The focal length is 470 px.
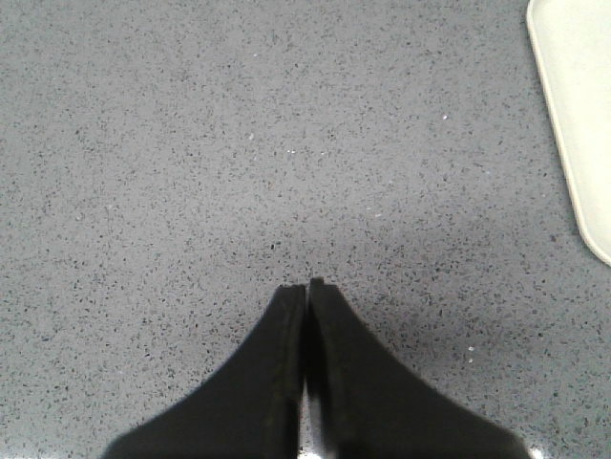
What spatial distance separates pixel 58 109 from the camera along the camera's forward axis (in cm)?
40.3

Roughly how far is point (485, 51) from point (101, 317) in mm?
339

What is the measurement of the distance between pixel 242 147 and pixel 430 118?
0.465ft

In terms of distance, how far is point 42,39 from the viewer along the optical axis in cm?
43.3

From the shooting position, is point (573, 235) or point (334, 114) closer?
point (573, 235)

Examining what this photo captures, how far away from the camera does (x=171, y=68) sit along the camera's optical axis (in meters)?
0.396

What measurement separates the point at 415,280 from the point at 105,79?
0.306 metres

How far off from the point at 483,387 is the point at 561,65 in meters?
0.227

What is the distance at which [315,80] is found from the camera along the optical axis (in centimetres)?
36.8

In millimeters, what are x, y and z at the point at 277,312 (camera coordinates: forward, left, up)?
(104, 6, -23)

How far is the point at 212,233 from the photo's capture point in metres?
0.340

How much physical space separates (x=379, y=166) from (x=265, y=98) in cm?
10.8

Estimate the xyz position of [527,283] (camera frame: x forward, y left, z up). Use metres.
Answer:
(0.293, -0.137, -0.047)

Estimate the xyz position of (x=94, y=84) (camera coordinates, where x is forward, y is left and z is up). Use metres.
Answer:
(0.405, 0.181, 0.106)

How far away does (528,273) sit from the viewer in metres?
0.294

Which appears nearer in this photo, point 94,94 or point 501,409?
point 501,409

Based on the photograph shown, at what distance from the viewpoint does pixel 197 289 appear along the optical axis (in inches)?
12.93

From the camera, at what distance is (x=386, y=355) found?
0.278 ft

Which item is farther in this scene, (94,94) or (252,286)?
(94,94)

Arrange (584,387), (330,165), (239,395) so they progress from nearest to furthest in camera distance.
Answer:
(239,395), (584,387), (330,165)

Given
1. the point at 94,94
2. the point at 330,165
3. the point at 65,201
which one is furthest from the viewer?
the point at 94,94

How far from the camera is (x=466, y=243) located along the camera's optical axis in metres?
0.307

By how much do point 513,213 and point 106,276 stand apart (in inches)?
11.29
